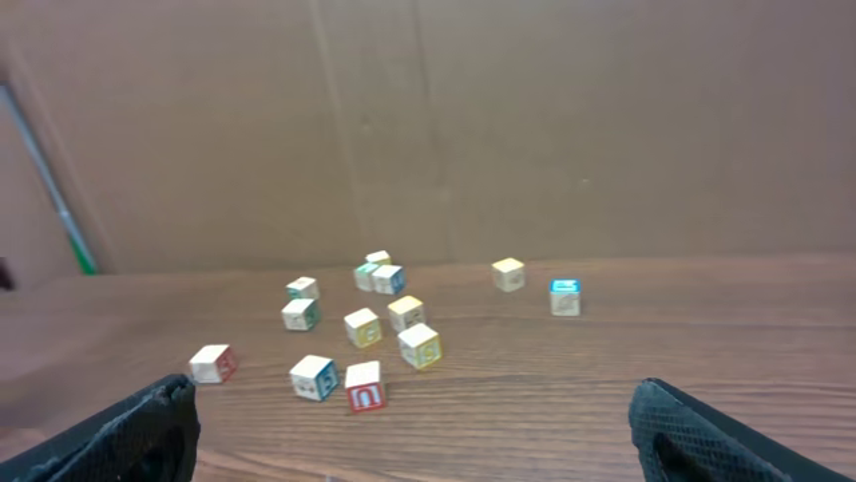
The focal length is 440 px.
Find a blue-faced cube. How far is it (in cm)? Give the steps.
Position in the image: (566, 289)
Edge pixels: (565, 280), (565, 315)
Span in the image = 315 - 280 = 35 px
True span: about 3.9 cm
Distance from the camera = focal length * true span / span in the image = 440 * 3.9 / 35 = 49.0 cm
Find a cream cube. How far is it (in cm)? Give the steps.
Position in the image: (510, 276)
Edge pixels: (507, 258), (510, 290)
Span in the image = sqrt((510 - 507)^2 + (290 - 258)^2) = 32 px
True span: about 4.1 cm
Distance from the camera = focal length * true span / span in the image = 440 * 4.1 / 32 = 56.4 cm
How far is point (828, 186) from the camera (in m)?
0.50
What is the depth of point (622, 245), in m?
0.59
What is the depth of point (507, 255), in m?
0.64
